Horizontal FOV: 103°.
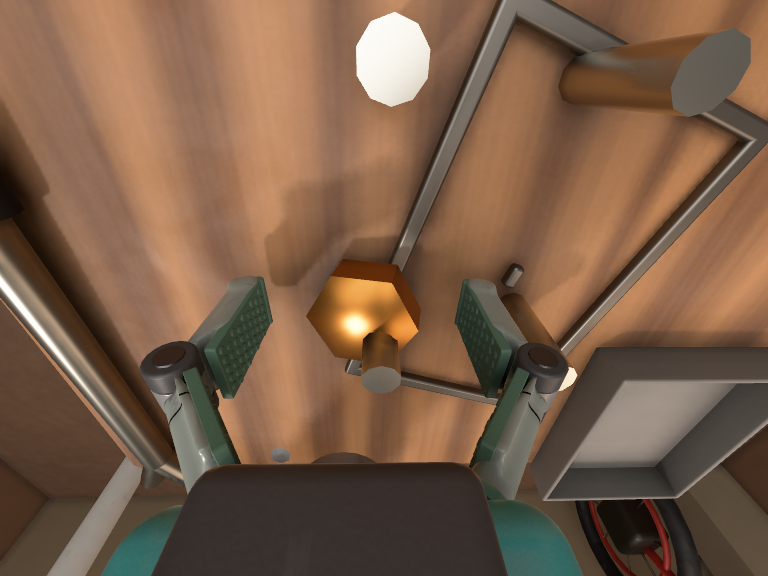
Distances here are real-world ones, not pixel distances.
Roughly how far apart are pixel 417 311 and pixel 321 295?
0.147 ft

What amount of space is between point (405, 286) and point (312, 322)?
0.150 ft

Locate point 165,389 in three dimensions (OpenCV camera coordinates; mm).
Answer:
(-62, 29, 87)

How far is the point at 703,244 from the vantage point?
148 millimetres

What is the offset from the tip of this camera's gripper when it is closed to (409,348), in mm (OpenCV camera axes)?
(24, 28, 44)

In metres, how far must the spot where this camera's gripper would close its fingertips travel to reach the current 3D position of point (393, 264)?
0.023

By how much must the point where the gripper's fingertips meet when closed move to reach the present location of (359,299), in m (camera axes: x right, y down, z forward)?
(-0.002, -0.003, -0.009)

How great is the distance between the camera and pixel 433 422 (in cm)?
22.1

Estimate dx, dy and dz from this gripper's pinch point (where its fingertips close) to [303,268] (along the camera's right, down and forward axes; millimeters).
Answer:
(-30, -17, 13)

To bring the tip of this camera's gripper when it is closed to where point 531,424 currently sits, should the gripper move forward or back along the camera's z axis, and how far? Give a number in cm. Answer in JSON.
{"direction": "back", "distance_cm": 5.1}

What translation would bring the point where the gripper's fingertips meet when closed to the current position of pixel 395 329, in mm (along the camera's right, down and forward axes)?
(14, 10, -4)

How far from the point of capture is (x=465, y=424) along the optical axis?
0.224 metres

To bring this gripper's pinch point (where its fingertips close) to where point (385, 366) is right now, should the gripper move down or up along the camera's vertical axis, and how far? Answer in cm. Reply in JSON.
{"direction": "down", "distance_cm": 2.2}

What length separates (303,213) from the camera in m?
0.133

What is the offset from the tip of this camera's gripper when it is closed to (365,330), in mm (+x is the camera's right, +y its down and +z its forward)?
(1, 11, -3)

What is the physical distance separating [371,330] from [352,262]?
0.033m

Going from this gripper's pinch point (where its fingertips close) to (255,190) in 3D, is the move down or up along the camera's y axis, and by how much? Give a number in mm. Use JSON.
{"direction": "up", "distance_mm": 48}

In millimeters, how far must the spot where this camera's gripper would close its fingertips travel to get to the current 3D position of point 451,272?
48

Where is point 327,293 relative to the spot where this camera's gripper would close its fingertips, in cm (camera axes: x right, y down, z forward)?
(-1.6, -0.5, -0.4)

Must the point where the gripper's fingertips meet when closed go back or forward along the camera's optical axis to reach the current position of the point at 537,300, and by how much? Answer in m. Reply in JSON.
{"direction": "forward", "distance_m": 0.028}
